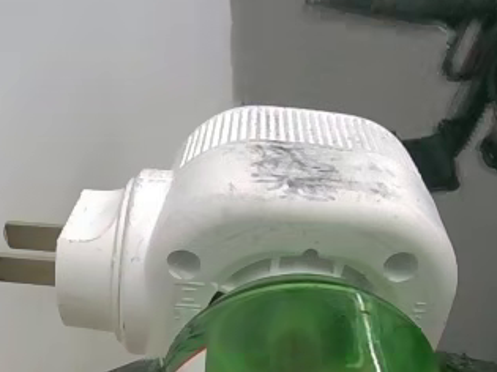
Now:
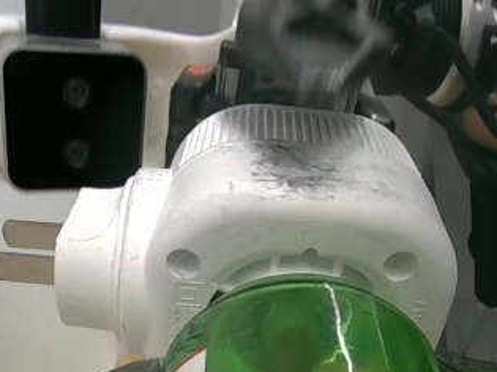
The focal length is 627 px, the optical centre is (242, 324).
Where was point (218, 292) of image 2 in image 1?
moved
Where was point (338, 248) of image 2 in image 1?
moved
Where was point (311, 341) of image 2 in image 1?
moved
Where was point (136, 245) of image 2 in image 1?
moved
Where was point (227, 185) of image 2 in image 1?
moved
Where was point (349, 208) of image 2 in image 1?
moved
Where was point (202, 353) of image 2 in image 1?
moved
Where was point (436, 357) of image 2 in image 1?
on the gripper
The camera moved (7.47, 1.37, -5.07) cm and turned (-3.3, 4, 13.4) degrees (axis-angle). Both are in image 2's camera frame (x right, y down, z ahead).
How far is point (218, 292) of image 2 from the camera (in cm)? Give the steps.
Match in image 1: it moved, so can't triangulate
Depth by eye ≈ 10.0 cm
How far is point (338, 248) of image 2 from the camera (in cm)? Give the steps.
Match in image 1: it moved, so can't triangulate
Depth by eye ≈ 9.5 cm
